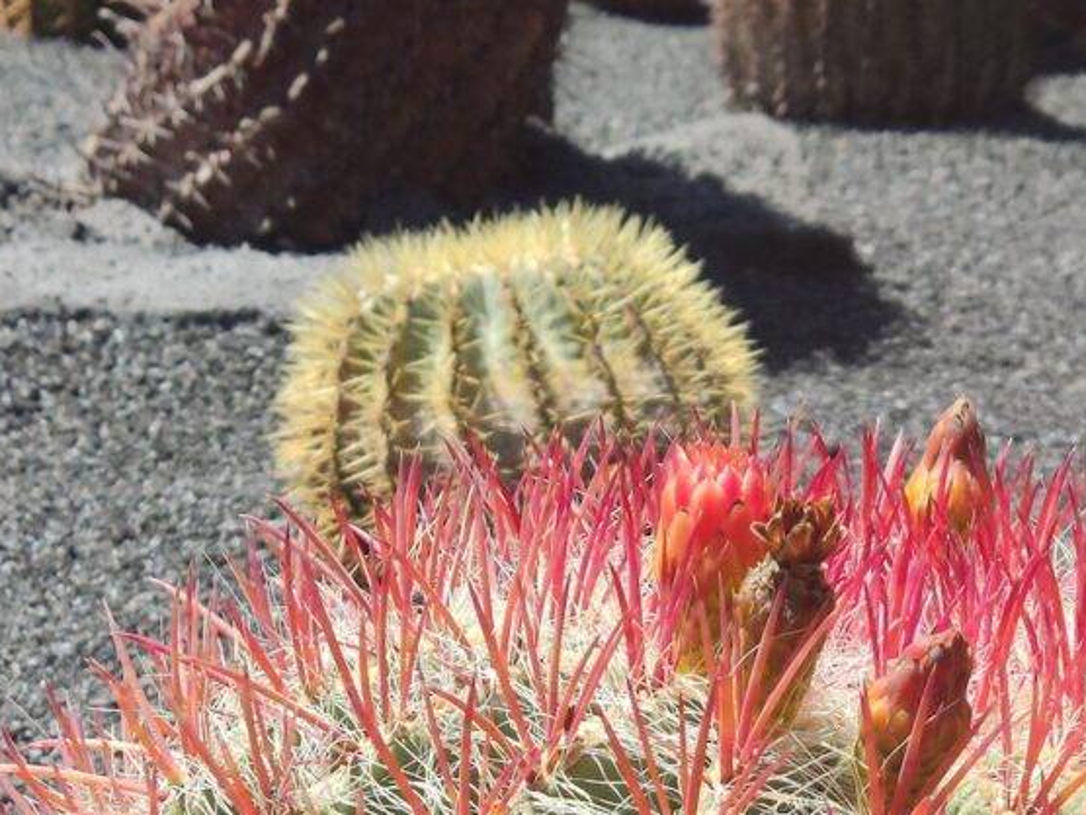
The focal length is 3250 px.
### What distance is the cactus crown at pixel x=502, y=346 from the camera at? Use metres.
Around 2.72 metres.

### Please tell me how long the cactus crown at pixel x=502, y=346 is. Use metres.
I'd say 0.38 metres.

